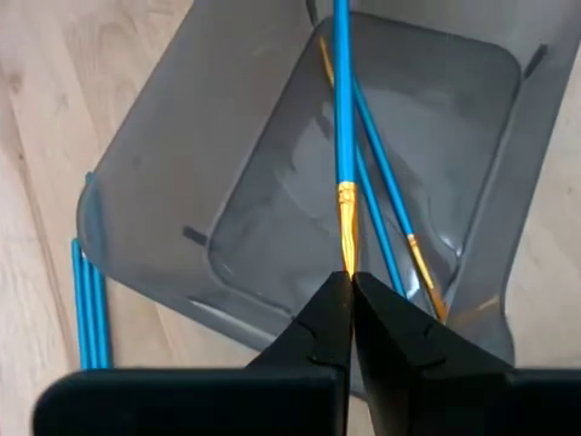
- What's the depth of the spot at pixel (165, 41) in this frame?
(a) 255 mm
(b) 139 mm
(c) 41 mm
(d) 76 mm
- (a) 255 mm
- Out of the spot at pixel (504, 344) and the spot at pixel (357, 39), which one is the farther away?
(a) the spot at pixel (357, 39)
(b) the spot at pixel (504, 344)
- (a) the spot at pixel (357, 39)
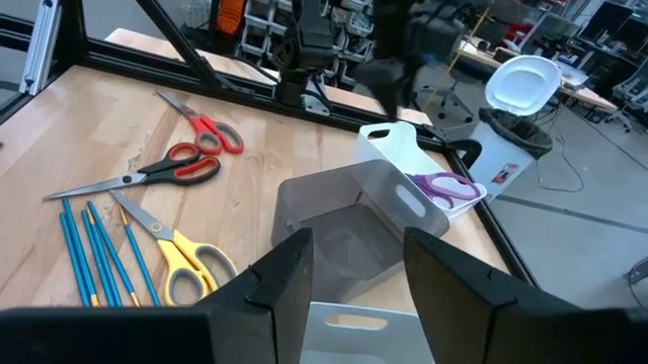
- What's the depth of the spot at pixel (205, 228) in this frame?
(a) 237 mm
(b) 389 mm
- (b) 389 mm
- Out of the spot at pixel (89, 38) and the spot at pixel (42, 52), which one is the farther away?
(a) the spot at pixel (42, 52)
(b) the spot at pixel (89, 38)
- (b) the spot at pixel (89, 38)
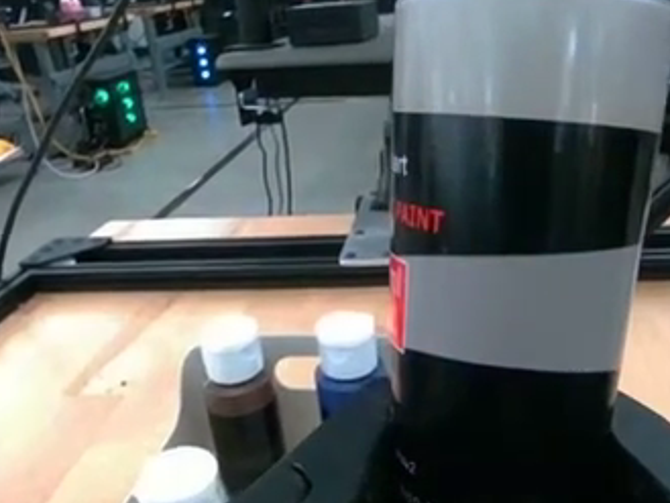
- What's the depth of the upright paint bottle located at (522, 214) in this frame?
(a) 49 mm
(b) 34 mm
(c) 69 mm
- (c) 69 mm
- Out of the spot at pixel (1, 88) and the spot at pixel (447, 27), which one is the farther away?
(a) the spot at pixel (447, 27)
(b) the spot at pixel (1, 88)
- (b) the spot at pixel (1, 88)
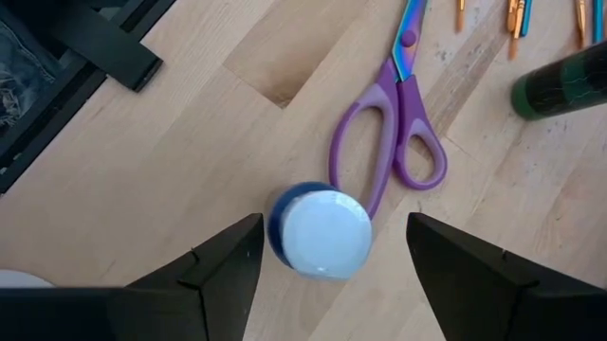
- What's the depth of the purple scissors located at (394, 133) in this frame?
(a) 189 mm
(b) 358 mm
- (a) 189 mm
